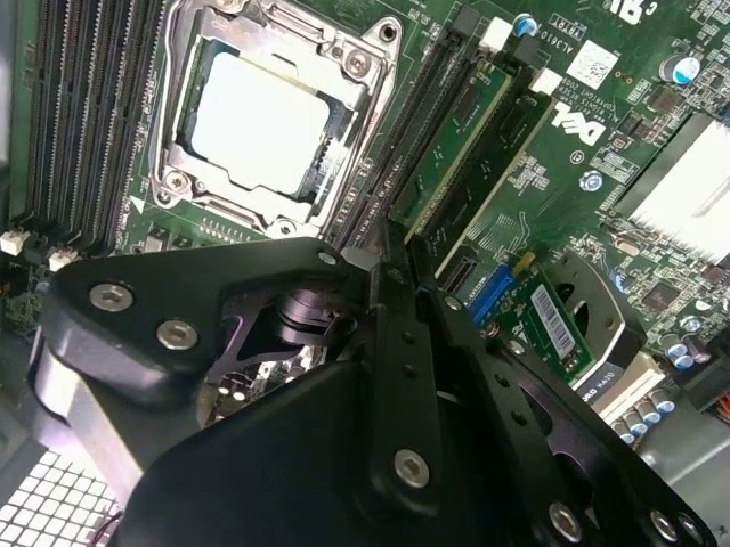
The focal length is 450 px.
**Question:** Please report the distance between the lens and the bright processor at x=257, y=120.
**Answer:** Maybe 161 mm.

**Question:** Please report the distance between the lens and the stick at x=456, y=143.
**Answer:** Maybe 154 mm.

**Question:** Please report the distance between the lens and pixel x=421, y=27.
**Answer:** Maybe 149 mm.

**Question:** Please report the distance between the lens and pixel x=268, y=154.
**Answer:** Maybe 168 mm.

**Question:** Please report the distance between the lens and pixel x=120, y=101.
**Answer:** Maybe 165 mm.

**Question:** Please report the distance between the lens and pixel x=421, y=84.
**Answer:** Maybe 156 mm.

